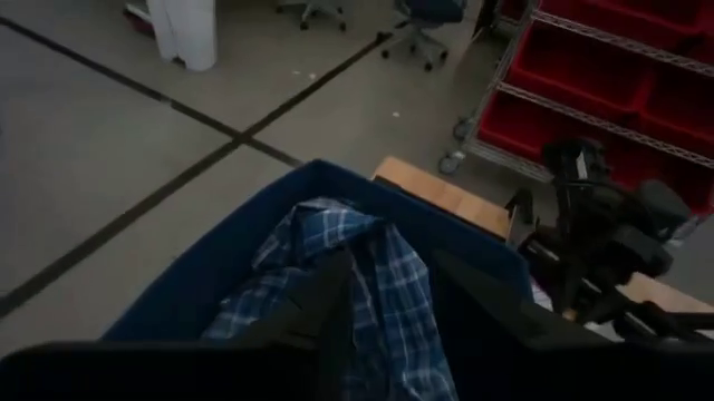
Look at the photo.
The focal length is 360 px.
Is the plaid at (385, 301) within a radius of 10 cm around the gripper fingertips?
no
